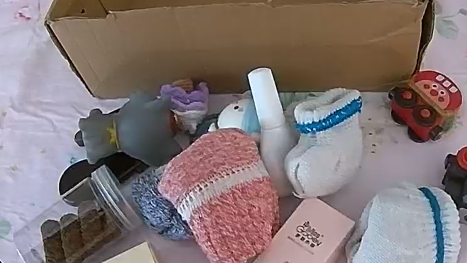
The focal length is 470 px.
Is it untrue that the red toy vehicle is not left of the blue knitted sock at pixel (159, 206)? no
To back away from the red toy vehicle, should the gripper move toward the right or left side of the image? left
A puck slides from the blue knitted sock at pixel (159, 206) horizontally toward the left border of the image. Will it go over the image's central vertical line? no
